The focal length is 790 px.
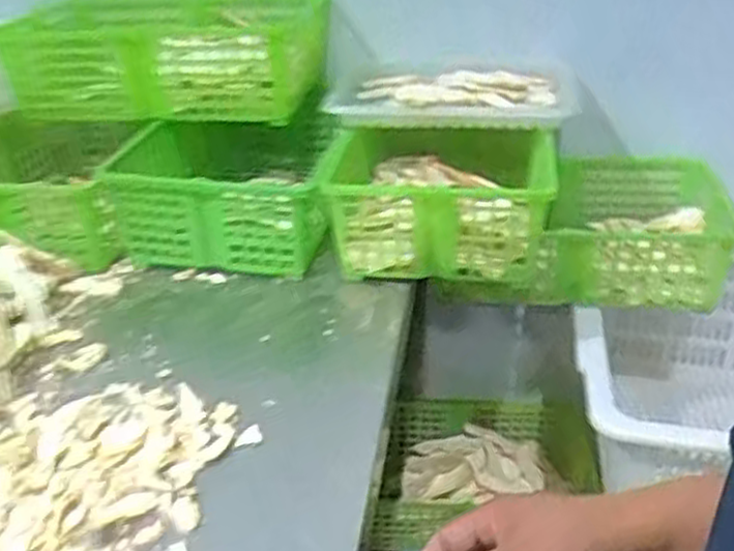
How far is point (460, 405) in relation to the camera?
1.22m

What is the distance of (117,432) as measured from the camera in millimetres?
571

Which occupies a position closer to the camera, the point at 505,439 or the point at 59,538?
the point at 59,538

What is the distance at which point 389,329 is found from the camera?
0.70 metres

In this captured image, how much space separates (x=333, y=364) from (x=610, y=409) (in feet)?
0.90

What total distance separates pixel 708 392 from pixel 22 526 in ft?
2.88

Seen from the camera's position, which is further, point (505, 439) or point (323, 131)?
point (505, 439)

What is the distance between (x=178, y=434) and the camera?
0.57m

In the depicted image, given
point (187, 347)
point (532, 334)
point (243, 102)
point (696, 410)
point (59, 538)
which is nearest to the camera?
point (59, 538)

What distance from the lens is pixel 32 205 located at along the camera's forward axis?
0.78m

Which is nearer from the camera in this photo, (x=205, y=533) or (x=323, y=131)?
(x=205, y=533)

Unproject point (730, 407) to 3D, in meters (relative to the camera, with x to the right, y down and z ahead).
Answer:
(0.473, 0.172, 1.034)

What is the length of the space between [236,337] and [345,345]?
3.89 inches

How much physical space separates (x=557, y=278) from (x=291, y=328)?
33.4 centimetres

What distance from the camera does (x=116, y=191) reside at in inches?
30.74

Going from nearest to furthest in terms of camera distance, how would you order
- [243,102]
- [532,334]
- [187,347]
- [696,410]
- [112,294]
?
[187,347] < [112,294] < [243,102] < [696,410] < [532,334]

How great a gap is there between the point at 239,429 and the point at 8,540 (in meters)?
0.17

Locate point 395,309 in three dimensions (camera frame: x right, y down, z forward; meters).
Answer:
(0.027, 0.031, 0.730)

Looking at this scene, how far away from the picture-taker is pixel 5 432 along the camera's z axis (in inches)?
23.05

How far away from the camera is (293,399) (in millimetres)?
619

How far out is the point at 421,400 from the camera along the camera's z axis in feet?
4.01

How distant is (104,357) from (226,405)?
141mm

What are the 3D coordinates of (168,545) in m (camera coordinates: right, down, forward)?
(-0.123, 0.167, 0.484)
